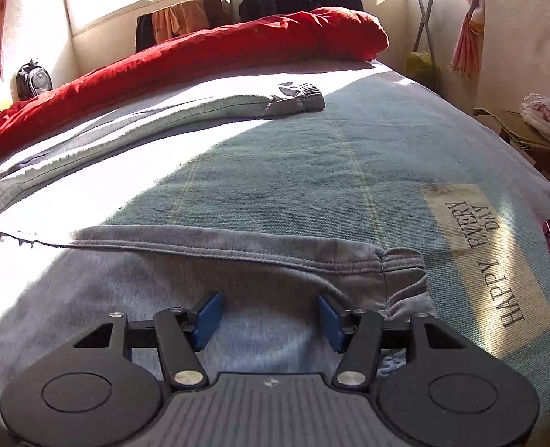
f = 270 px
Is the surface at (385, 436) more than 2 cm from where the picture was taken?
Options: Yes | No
Yes
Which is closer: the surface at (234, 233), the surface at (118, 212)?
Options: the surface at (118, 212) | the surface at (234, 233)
the surface at (234, 233)
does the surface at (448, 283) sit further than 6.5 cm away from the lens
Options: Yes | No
Yes
